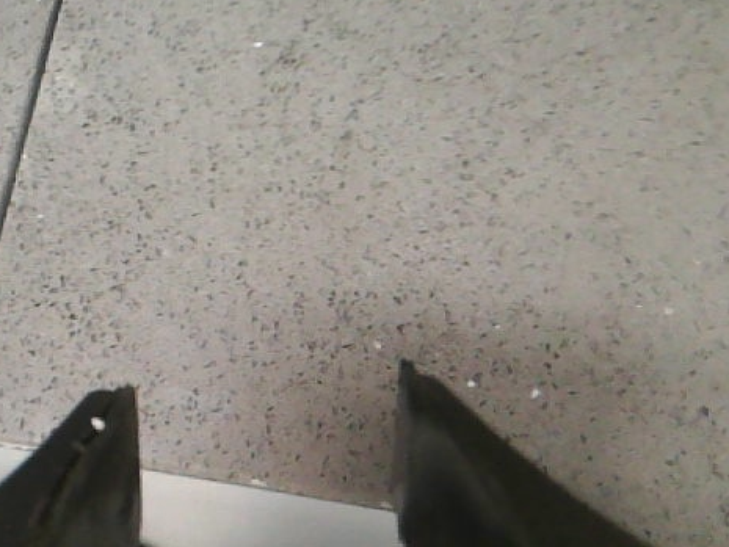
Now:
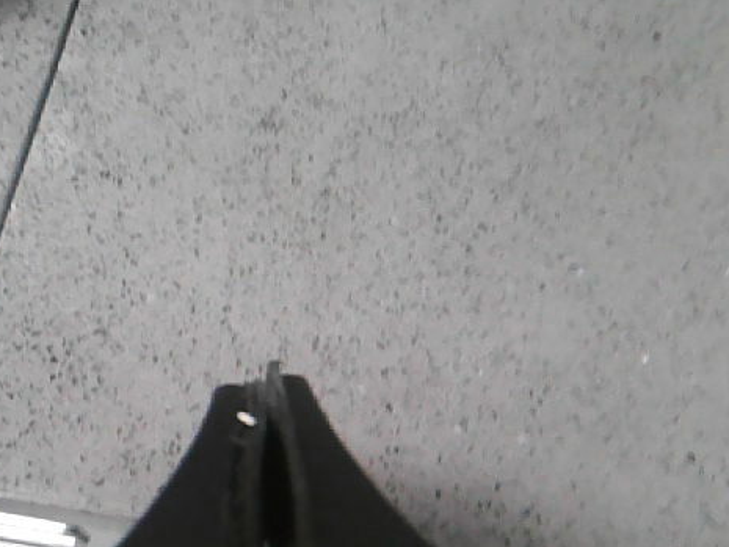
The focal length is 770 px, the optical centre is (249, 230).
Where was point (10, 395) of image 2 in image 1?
[31, 352]
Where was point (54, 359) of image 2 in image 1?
[72, 316]
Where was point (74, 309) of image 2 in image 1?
[90, 265]
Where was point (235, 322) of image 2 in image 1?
[251, 277]
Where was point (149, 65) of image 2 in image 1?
out of view
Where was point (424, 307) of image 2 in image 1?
[444, 262]
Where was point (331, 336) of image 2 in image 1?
[347, 291]
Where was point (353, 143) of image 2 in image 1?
[377, 80]
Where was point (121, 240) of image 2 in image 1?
[135, 192]
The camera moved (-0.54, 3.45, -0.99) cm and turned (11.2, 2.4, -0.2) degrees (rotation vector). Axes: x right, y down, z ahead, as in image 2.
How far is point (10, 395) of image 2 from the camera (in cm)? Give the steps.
In image 1: (31, 352)
Lens distortion: small
With the camera's turn undone = (31, 352) rotated by (-11.2, -2.4, 0.2) degrees = (-18, 515)
Parallax in y = 515 - 395 = 120 px
Pixels from centre = 515 - 230 = 285 px
Depth = (focal length × move down - pixels from centre × move ahead) / parallax = (770 × 3.45 - 285 × (-0.99)) / 120 = (2656.5 - (-282.15)) / 120 = 2938.65 / 120 = 24.5 cm
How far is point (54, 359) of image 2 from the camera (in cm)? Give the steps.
In image 1: (72, 316)
Lens distortion: small
With the camera's turn undone = (72, 316) rotated by (-11.2, -2.4, 0.2) degrees = (29, 475)
Parallax in y = 475 - 359 = 116 px
Pixels from centre = 475 - 230 = 245 px
Depth = (focal length × move down - pixels from centre × move ahead) / parallax = (770 × 3.45 - 245 × (-0.99)) / 116 = (2656.5 - (-242.55)) / 116 = 2899.05 / 116 = 25.0 cm
